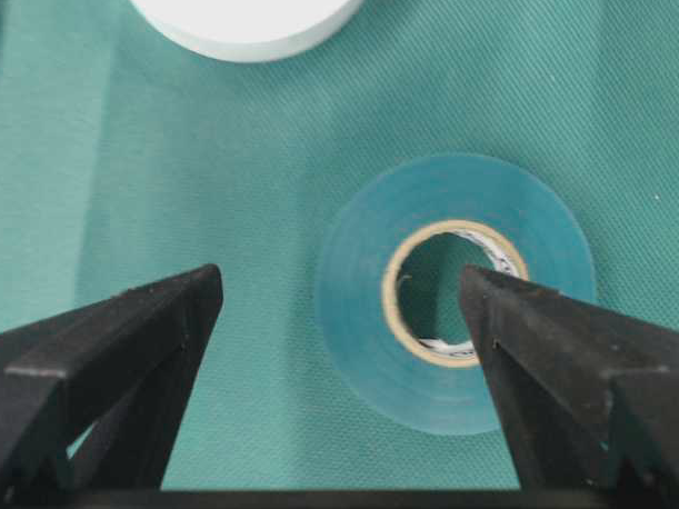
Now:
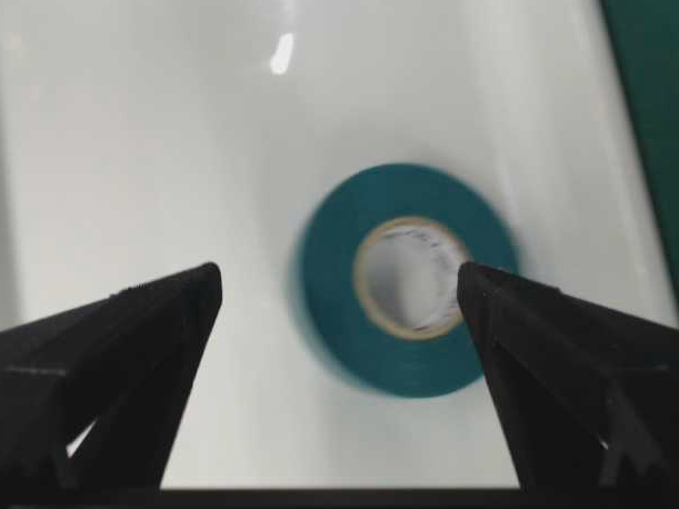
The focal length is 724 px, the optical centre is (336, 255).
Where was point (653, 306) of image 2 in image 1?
out of view
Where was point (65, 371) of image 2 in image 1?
on the gripper
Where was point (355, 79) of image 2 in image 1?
out of view
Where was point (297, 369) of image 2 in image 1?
out of view
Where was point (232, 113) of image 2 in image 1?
out of view
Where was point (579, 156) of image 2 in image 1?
out of view
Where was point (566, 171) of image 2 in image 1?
out of view
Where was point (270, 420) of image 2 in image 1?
out of view
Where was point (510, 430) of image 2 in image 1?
on the gripper
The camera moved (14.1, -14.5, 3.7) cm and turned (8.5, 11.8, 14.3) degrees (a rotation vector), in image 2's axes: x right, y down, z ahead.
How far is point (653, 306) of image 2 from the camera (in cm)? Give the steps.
In image 1: out of view, so can't triangulate
Estimated depth ≈ 23.9 cm
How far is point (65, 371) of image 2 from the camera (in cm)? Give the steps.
In image 1: it moves with the camera, so can't triangulate
Estimated depth ≈ 8.9 cm
